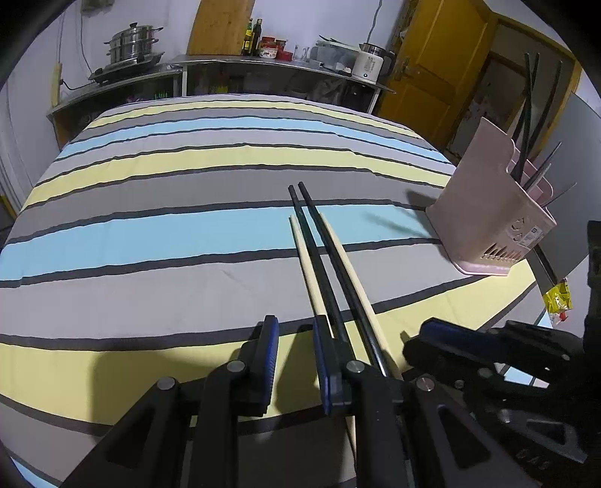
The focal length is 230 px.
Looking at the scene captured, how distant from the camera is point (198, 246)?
0.146m

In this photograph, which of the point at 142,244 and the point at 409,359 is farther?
the point at 142,244

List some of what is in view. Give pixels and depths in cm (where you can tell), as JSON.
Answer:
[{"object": "pink utensil holder", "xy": [488, 222], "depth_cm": 15.7}, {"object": "metal counter", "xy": [238, 59]}, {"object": "yellow door", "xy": [432, 75]}, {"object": "striped tablecloth", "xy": [150, 240], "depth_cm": 13.9}, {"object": "steamer pot", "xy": [132, 41]}]

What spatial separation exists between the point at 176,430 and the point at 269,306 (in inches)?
3.56

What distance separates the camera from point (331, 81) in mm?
1051

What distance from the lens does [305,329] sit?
0.428ft

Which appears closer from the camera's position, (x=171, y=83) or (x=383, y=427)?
(x=383, y=427)

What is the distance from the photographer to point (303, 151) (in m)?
0.248

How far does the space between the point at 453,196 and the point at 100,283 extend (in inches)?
12.74

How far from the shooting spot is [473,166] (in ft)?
0.547

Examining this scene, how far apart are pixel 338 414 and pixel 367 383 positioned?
1.5 cm

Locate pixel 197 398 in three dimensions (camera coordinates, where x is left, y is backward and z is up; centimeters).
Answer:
(3.4, -6.4, -4.7)

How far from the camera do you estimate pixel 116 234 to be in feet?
0.440

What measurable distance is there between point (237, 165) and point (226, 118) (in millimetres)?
137

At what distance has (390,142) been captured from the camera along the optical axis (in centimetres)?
35.9

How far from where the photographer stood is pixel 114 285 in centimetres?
11.4

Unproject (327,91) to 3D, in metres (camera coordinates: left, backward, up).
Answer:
(-0.185, -1.144, 1.064)

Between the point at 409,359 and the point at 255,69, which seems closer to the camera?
the point at 409,359
